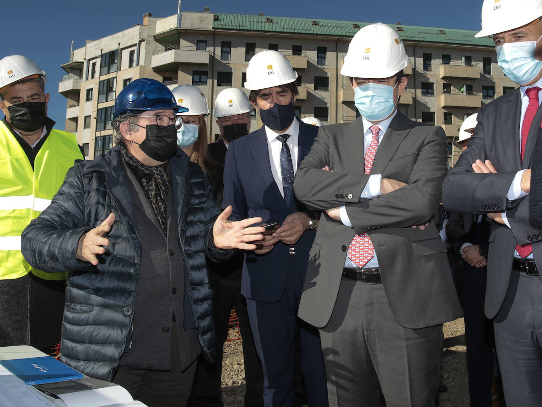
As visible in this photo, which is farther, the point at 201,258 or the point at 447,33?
the point at 447,33

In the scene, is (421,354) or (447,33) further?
(447,33)

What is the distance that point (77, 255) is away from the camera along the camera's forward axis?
2211 millimetres

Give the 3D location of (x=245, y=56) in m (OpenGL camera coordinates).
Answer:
(-2.24, 12.77, -38.65)

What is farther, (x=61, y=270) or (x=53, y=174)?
(x=53, y=174)

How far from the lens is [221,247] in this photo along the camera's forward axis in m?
2.67

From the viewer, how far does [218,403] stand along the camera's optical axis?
402 cm

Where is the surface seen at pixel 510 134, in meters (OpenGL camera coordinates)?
(1.34, 0.39, -2.48)

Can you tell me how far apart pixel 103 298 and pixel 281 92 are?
217 cm

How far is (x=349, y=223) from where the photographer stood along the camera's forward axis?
8.47 feet

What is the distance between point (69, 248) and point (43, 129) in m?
1.94

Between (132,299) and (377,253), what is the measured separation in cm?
138

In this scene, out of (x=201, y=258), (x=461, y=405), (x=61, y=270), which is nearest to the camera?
(x=61, y=270)

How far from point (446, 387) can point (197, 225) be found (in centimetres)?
347

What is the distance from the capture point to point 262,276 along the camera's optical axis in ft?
10.7

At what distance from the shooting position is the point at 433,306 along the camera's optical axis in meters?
2.48

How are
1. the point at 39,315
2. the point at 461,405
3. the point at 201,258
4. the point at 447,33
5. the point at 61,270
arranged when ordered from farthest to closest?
the point at 447,33, the point at 461,405, the point at 39,315, the point at 201,258, the point at 61,270

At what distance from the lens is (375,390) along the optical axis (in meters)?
2.67

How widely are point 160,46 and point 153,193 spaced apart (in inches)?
1621

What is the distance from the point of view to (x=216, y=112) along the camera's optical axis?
5.54 m

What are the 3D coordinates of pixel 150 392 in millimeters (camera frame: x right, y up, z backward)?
(-722, -1130, -2656)

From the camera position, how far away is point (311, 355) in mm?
3244

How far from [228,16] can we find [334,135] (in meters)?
40.9
